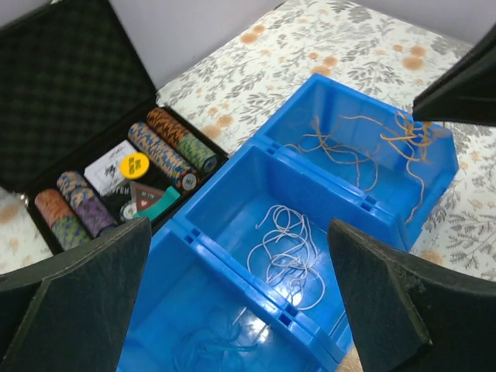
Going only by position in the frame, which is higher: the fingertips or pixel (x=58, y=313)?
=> the fingertips
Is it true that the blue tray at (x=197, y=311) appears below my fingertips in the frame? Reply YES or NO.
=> YES
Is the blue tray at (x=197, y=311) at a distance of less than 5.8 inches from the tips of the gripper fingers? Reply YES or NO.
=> NO
